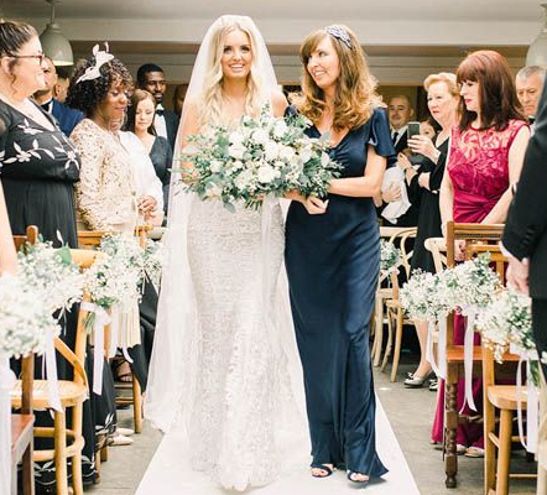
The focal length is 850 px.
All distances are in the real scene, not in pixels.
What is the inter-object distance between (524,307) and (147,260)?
2087 mm

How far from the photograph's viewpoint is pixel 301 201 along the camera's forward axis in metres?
3.77

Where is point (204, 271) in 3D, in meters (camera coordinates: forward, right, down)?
(3.92, -0.32, 0.11)

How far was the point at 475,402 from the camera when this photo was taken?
13.8 feet

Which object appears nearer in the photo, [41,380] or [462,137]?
[41,380]

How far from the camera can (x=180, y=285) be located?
172 inches

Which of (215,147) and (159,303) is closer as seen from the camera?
(215,147)

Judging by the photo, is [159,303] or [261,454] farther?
[159,303]

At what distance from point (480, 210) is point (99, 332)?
77.7 inches

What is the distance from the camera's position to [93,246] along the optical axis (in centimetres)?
388

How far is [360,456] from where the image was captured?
3754 mm

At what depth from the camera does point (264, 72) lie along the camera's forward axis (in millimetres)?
4035

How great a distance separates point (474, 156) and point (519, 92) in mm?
1203

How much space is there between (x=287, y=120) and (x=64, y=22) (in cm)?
696

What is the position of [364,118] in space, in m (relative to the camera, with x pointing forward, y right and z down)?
(3.82, 0.41, -0.58)

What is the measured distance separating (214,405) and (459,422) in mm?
1233

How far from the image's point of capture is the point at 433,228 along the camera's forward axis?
5642mm

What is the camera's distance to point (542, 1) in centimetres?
869

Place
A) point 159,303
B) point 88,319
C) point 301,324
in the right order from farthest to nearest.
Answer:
point 159,303, point 301,324, point 88,319

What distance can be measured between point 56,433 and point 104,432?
94 cm

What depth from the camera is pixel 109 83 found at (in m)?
4.13

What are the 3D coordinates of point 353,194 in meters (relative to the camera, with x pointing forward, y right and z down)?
(3.76, 0.35, -0.23)

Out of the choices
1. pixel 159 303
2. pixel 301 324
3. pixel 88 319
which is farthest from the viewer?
pixel 159 303
